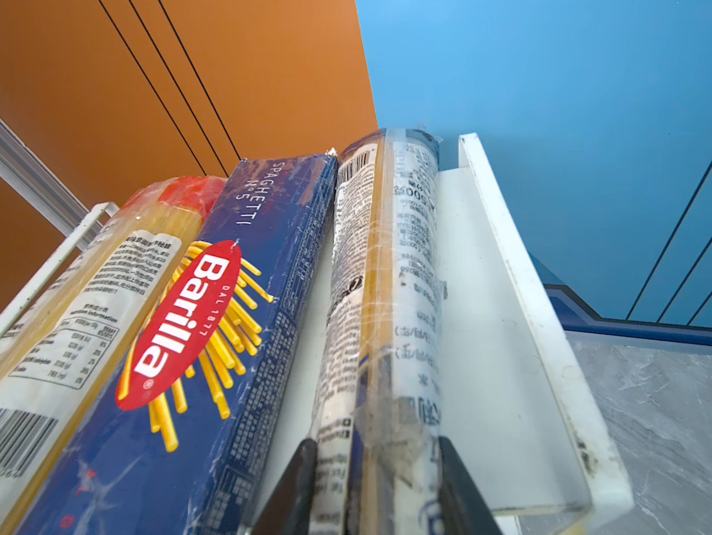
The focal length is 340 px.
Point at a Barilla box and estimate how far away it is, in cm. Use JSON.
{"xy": [145, 501], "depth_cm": 9.8}
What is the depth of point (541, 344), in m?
0.126
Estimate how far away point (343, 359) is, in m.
0.108
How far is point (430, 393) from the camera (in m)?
0.095
